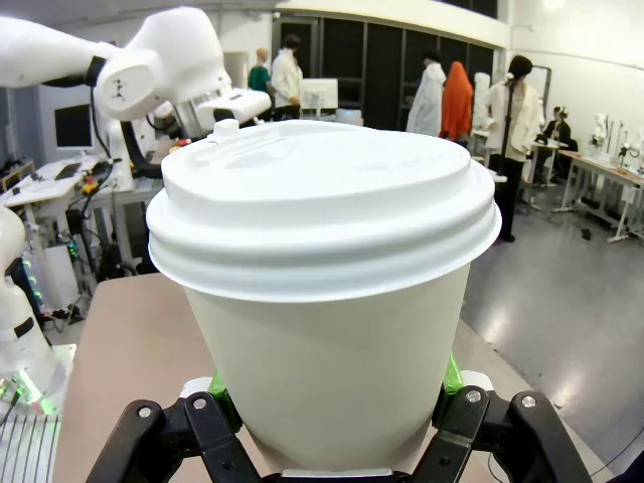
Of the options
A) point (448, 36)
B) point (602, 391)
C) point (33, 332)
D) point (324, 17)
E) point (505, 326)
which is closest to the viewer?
point (33, 332)

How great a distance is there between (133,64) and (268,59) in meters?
4.552

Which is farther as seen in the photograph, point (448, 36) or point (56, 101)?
point (448, 36)

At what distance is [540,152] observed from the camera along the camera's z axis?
404.7 cm

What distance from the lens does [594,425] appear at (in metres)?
1.283

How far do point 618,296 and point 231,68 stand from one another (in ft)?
18.626

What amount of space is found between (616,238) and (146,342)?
4.458 meters

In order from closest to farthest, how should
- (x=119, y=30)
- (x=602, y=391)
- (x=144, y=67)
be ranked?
1. (x=144, y=67)
2. (x=602, y=391)
3. (x=119, y=30)

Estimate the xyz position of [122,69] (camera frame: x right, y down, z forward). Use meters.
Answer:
(-0.227, -0.205, 0.340)

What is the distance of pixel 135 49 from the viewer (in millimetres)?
355

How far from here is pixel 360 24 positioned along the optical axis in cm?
525.7

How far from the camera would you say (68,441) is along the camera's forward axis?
0.407 metres

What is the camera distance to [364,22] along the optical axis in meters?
5.251

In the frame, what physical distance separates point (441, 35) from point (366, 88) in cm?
179.2

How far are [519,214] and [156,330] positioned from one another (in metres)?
4.162

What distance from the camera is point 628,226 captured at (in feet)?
10.903

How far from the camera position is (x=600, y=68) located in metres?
4.015

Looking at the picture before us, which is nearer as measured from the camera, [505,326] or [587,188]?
[505,326]

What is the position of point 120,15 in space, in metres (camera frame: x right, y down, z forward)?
(-2.947, -3.430, 4.002)

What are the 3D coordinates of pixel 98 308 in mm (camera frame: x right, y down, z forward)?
(-498, 128, 708)

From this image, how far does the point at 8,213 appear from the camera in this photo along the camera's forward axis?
0.539 meters

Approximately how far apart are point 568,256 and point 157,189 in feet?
11.077
